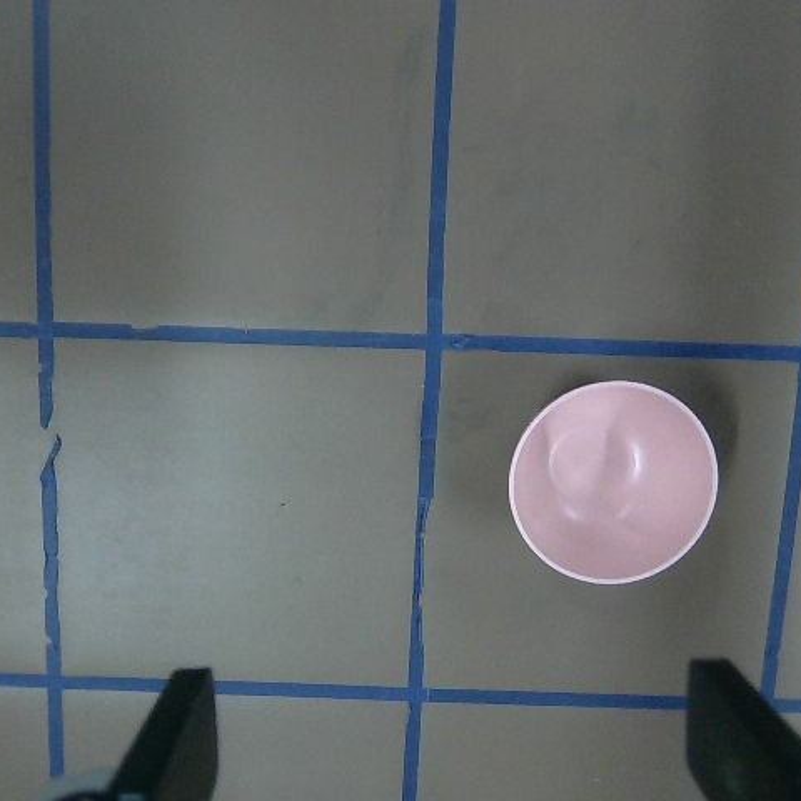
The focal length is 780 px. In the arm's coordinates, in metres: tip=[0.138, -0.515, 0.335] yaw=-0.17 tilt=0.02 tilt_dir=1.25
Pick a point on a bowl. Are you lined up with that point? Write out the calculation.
Bowl: pixel (613, 479)
Spot straight below the gripper: (411, 448)
Error right in the picture ~ 0.129 m
Error up in the picture ~ -0.024 m
Picture right, in the arm's axes = (cos(yaw), sin(yaw)) = (cos(-0.17), sin(-0.17)) = (0.986, -0.169)
Picture up, in the arm's axes = (-sin(yaw), cos(yaw)) = (0.169, 0.986)
Move = error right * picture right + error up * picture up = 0.129 * (0.986, -0.169) + (-0.024) * (0.169, 0.986) = (0.123, -0.045) m
Goal = tip + move = (0.138, -0.515) + (0.123, -0.045) = (0.261, -0.560) m
Length of the move = sqrt(0.123**2 + (-0.045)**2) = 0.131 m
Lined up (within 0.02 m)? 0.131 >= 0.02, so no
